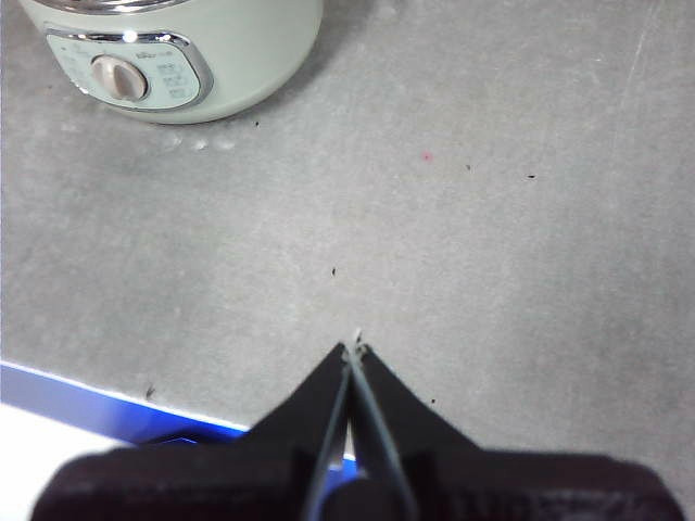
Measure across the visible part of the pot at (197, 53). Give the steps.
Physical span ≈ 19.2 cm
Opposite edges: (58, 62), (303, 62)
Span in the image = 303 − 58 = 245 px
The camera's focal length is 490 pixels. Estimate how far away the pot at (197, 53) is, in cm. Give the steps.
Depth = focal length × physical span / span in the image = 490 × 19.2 / 245 = 38.4 cm
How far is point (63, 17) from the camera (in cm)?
33.4
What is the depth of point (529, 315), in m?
0.367
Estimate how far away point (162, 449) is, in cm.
5.7
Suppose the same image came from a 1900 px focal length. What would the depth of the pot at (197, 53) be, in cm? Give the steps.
Depth = focal length × physical span / span in the image = 1900 × 19.2 / 245 = 148.9 cm
